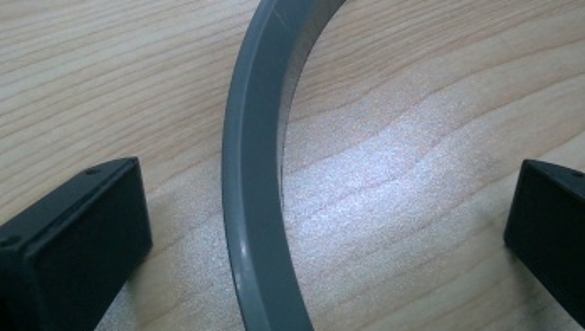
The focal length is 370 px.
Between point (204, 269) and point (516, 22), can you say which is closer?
point (204, 269)

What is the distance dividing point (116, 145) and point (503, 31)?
0.132 meters

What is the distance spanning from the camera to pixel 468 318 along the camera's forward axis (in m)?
0.087

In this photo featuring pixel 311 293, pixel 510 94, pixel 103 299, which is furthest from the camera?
pixel 510 94

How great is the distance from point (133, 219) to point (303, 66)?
0.229 ft

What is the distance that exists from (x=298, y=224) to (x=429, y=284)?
0.121ft

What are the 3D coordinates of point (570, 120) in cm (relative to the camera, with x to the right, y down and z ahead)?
(8.6, -1.4, 11.0)

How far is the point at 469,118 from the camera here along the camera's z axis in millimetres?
110

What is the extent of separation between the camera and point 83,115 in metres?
0.112

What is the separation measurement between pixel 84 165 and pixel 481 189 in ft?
0.370

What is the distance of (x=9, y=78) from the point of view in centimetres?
11.8

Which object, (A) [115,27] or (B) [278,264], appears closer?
(B) [278,264]

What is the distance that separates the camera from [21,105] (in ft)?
0.374

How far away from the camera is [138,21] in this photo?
128 mm

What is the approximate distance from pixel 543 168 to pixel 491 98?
45 mm

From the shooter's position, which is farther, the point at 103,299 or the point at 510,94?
the point at 510,94

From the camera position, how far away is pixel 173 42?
124mm

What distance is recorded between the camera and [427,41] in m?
0.123

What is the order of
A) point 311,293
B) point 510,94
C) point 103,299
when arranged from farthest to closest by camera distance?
point 510,94 → point 311,293 → point 103,299

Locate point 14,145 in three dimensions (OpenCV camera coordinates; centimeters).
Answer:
(-8.1, -0.6, 10.8)

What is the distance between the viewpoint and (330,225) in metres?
0.097

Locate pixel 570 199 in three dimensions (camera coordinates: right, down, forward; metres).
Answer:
(0.053, 0.006, 0.067)

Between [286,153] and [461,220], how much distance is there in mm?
52
